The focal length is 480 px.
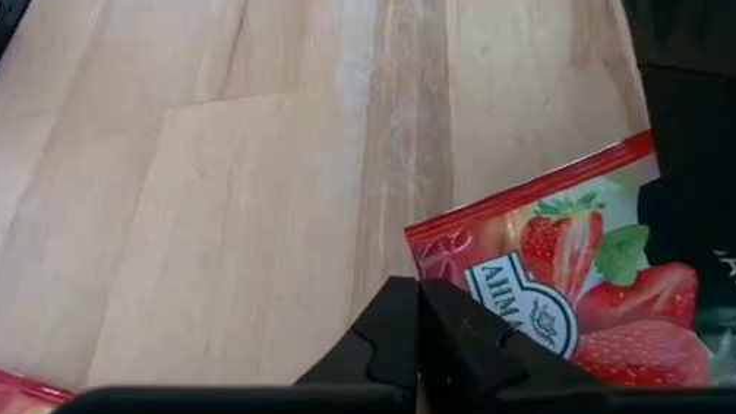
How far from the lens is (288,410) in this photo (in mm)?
36

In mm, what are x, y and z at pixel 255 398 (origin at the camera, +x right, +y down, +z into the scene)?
(-9, 15, 37)

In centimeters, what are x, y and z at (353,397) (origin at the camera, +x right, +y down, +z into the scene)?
(-0.1, 1.4, 3.6)

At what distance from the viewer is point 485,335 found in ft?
0.241

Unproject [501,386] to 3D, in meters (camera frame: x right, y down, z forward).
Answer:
(0.017, 0.023, 0.060)

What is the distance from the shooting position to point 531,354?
0.068 m

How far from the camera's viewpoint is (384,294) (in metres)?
0.093

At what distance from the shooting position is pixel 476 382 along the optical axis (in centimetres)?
6.4

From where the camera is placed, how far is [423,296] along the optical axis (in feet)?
0.308

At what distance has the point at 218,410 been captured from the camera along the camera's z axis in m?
0.036

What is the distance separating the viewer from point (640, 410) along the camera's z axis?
36 millimetres

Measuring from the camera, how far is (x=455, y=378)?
0.073m
